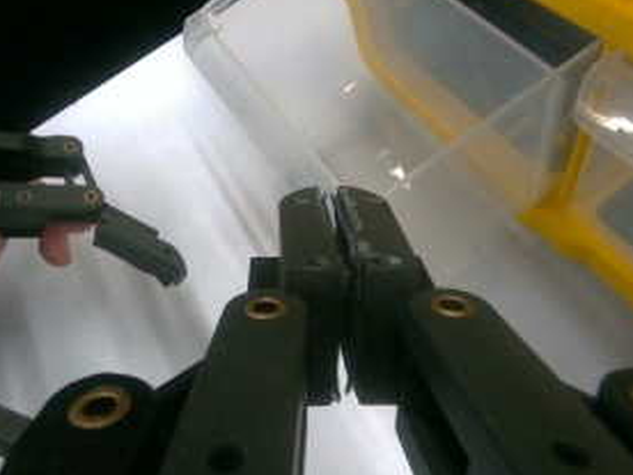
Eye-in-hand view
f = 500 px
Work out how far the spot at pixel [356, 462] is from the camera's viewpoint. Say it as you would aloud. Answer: twenty centimetres
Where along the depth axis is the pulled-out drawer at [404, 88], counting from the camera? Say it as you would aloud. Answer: twenty-six centimetres
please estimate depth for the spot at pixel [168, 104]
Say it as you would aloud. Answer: thirty-three centimetres
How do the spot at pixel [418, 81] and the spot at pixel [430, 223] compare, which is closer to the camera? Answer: the spot at pixel [430, 223]
